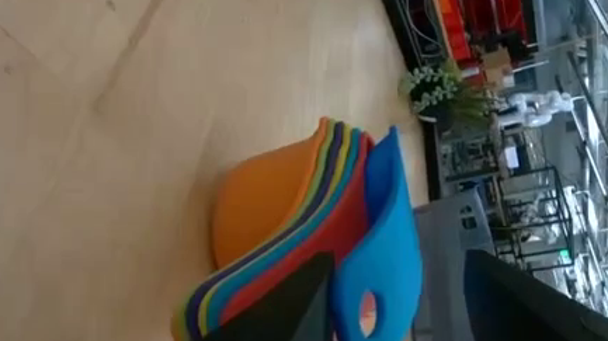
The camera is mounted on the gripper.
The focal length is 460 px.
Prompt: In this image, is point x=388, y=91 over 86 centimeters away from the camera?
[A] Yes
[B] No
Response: B

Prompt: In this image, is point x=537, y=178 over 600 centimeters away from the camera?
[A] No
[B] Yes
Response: A

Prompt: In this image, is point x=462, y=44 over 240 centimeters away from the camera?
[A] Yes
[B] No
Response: A

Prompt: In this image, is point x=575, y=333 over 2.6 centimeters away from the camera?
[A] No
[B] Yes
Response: B

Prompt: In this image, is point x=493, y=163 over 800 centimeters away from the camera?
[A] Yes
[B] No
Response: B

